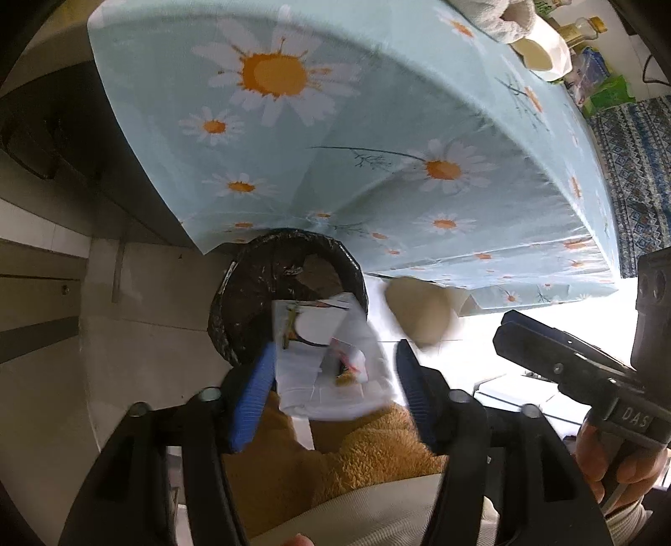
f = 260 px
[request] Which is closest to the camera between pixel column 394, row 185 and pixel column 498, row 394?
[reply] pixel column 394, row 185
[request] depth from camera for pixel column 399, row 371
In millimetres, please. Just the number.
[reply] 103
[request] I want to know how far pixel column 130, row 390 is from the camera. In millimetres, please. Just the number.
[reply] 660
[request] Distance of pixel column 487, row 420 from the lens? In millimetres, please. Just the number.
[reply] 61
